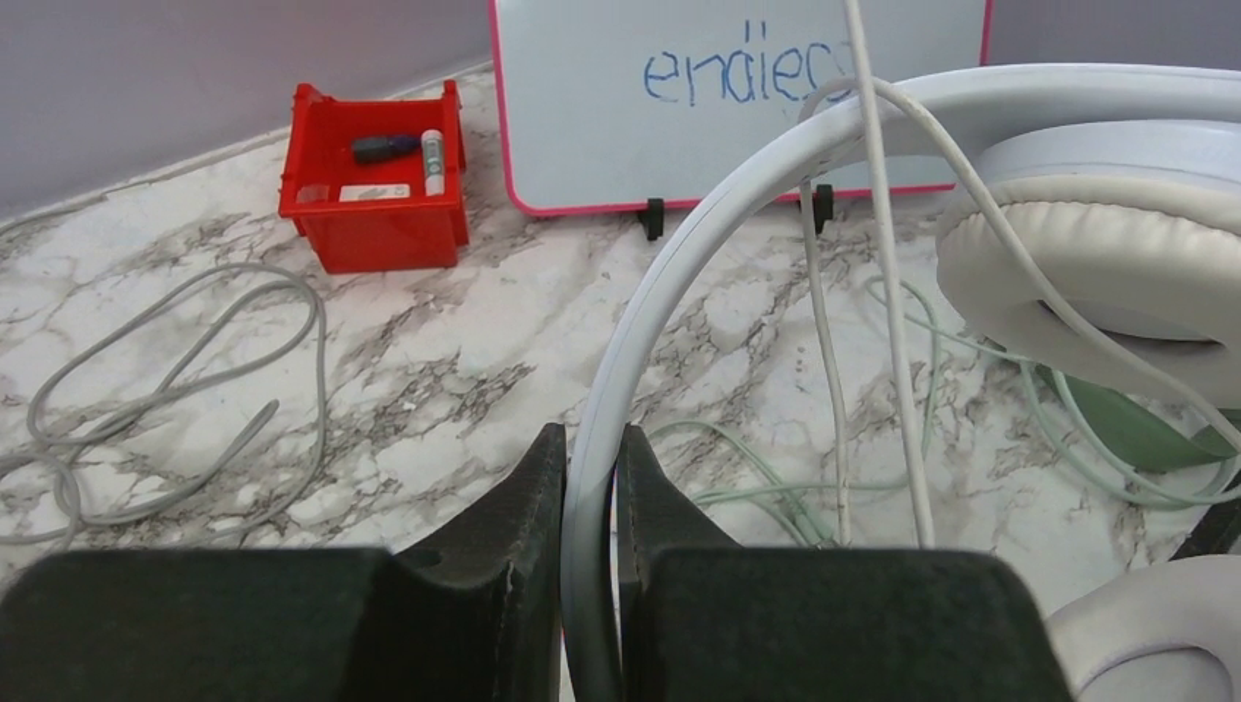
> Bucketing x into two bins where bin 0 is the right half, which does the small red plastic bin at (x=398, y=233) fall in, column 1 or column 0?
Column 1
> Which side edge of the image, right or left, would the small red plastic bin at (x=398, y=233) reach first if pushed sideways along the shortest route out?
Left
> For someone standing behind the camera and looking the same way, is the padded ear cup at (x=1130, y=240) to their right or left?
Right
